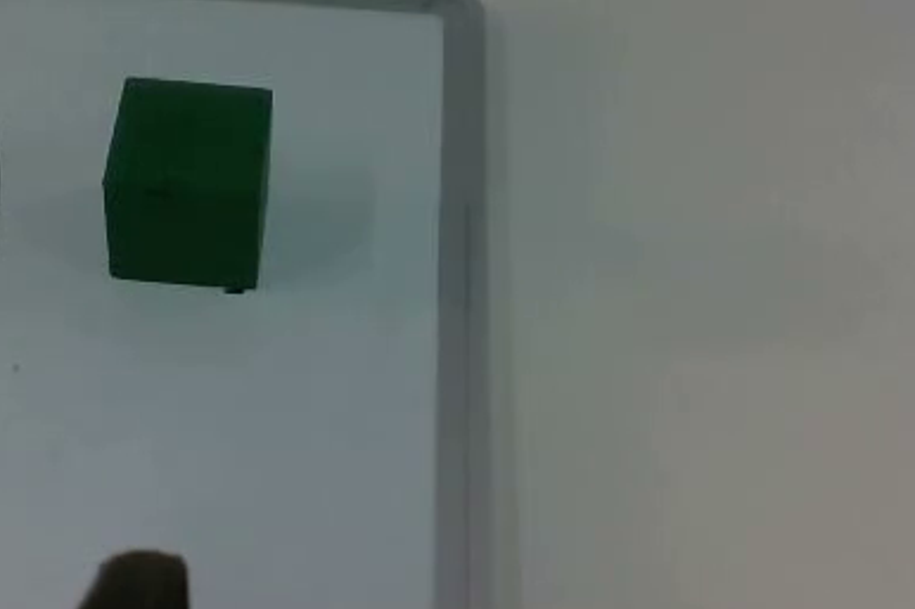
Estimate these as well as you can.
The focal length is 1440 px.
From this photo, how wide is the green cube? -> 0.050 meters.
